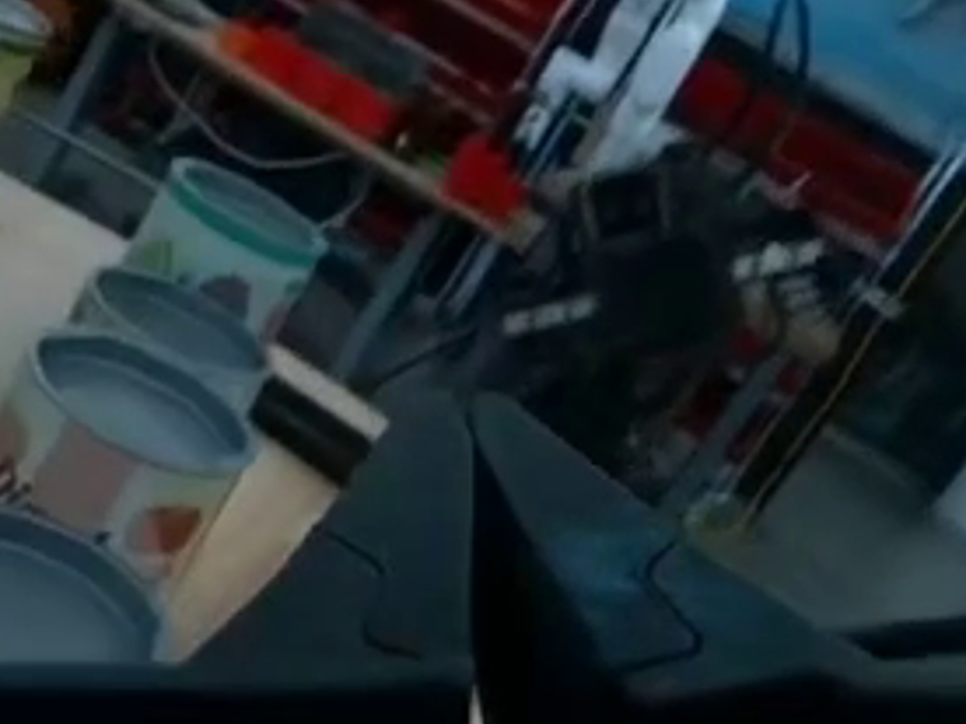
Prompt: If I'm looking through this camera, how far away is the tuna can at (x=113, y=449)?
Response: 26.0cm

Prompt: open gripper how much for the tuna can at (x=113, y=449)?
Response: 5.7cm

